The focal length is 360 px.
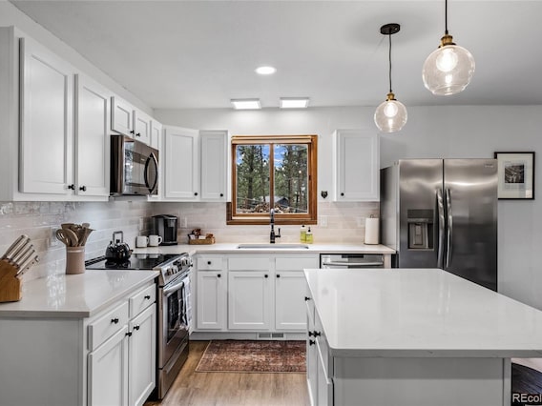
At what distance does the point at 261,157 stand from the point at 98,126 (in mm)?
2275

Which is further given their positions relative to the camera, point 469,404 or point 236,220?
point 236,220

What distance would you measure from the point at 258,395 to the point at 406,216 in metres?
2.02

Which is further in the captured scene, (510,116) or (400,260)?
(510,116)

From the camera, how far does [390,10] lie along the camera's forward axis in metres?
2.12

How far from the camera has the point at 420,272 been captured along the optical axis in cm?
245

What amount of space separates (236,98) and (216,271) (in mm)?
1806

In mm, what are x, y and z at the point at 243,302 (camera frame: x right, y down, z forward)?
(-271, 994, 3604)

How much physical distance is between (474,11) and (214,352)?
3320 mm

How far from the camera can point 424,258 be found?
339 cm

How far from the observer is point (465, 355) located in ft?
3.77

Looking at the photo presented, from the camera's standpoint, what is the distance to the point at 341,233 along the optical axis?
13.8 feet

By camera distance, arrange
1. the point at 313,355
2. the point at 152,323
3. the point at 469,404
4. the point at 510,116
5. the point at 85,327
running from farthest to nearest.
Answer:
the point at 510,116 → the point at 152,323 → the point at 313,355 → the point at 85,327 → the point at 469,404

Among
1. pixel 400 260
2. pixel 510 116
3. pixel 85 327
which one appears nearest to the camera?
pixel 85 327

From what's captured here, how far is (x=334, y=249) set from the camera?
11.9 ft

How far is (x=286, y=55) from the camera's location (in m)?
2.73

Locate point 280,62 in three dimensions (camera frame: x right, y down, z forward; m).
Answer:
(0.07, -1.11, 2.86)

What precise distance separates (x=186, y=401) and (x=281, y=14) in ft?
8.66

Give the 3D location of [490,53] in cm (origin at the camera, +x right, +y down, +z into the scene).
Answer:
(165, -112, 273)

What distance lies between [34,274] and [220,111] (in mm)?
2726

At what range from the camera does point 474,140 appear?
4.17m

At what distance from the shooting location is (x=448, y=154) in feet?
13.7

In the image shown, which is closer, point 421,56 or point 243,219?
point 421,56
